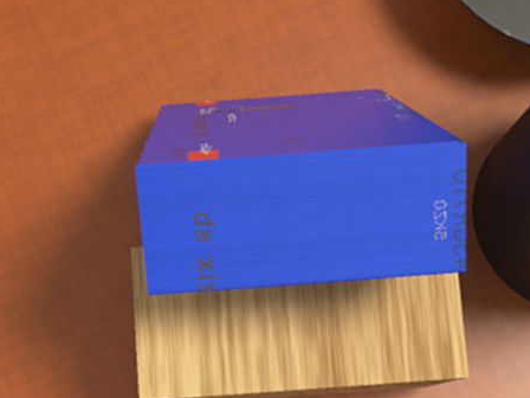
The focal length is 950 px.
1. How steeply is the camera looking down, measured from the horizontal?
76°.
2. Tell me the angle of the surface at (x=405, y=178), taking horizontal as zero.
26°.
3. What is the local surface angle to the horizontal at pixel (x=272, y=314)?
0°.
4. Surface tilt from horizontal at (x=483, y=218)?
90°.
